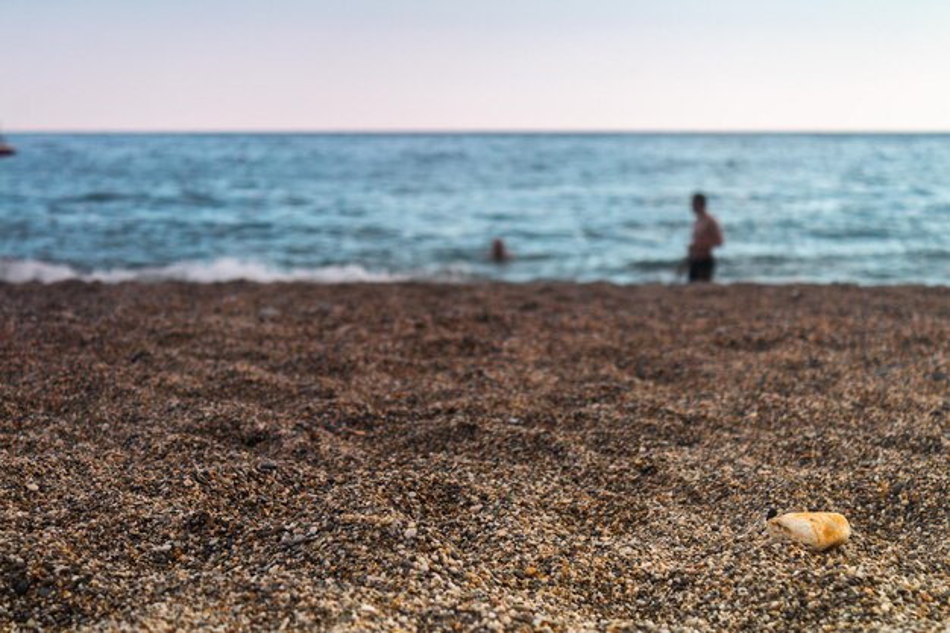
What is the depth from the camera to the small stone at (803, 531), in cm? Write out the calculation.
Edges: (766, 530), (851, 530)
Actual span across the view ≈ 37.0 cm
Span in pixels = 851 - 766 = 85 px
Focal length ≈ 760 px
Distance = focal length · actual span / span in pixels = 760 · 37.0 / 85 = 330.8 cm
